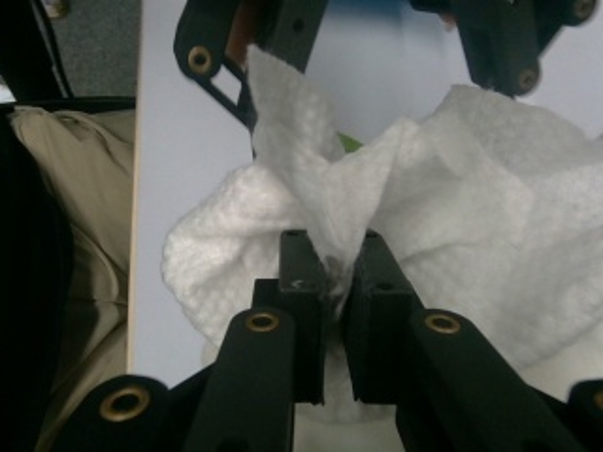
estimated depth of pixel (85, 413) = 5 cm
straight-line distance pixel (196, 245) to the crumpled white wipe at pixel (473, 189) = 7 cm
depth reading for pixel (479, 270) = 10 cm
